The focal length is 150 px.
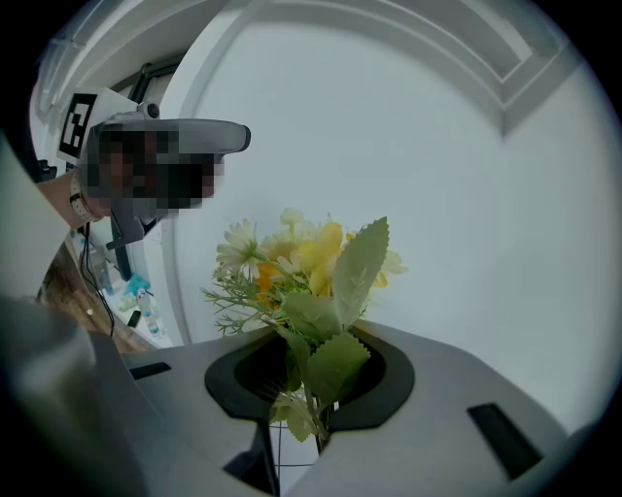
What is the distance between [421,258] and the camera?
1.190ft

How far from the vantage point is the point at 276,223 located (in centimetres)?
34.6

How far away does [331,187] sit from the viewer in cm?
31.8

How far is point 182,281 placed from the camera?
1.378 ft

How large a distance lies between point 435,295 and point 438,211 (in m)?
0.283

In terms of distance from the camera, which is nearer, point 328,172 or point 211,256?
point 328,172

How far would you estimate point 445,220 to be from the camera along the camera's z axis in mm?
326

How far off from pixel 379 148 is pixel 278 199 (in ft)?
0.871

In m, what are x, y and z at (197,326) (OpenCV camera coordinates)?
(-0.497, 0.342, 0.496)

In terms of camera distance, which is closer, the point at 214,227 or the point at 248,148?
the point at 248,148

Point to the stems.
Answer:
[316,419]

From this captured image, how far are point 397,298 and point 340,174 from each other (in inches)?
15.40

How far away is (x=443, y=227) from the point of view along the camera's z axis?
0.333m

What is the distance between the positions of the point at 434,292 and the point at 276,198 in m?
0.562

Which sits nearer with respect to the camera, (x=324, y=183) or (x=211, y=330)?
(x=324, y=183)

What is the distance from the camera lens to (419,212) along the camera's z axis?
32.5cm

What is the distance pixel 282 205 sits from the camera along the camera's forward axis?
0.332 meters

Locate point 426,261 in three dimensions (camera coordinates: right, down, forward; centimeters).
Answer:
(33.2, 3.9, 36.5)
